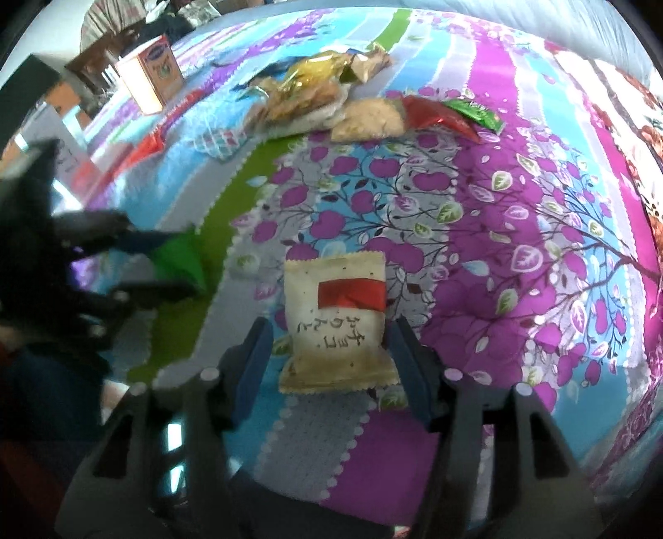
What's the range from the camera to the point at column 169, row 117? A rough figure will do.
roughly 28 cm
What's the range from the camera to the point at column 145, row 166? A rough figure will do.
roughly 24 cm
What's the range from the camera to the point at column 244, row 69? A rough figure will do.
roughly 32 cm
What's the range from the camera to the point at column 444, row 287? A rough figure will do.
roughly 13 cm
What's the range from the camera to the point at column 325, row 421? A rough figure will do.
roughly 12 cm
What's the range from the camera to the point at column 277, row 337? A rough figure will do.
roughly 14 cm
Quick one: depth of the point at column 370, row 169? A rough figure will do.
roughly 19 cm
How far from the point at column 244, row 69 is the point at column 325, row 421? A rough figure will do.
roughly 49 cm
